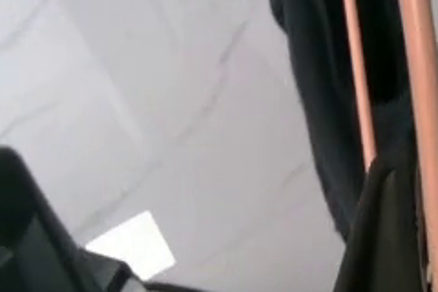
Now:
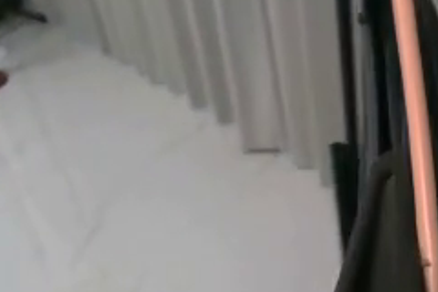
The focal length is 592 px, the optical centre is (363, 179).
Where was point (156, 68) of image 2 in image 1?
out of view
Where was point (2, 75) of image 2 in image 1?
out of view
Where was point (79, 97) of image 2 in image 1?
out of view
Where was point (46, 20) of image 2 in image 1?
out of view
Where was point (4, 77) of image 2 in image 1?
out of view
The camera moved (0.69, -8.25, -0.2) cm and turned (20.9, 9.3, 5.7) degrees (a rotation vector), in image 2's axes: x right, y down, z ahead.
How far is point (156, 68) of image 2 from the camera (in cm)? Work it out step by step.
Match in image 1: out of view, so can't triangulate
Depth ≈ 274.3 cm
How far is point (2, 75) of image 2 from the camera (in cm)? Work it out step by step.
Match in image 1: out of view, so can't triangulate
Depth ≈ 298.5 cm
